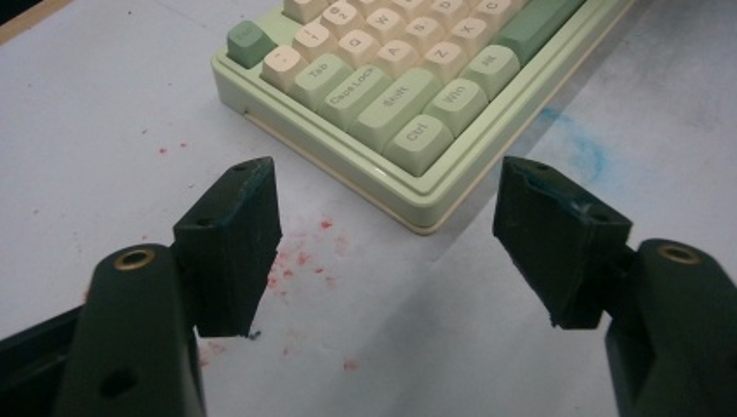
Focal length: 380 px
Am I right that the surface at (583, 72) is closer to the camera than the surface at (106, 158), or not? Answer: yes
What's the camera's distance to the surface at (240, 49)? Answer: 17.7 centimeters
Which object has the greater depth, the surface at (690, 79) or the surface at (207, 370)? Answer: the surface at (690, 79)
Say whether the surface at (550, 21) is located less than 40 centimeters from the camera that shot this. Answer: yes
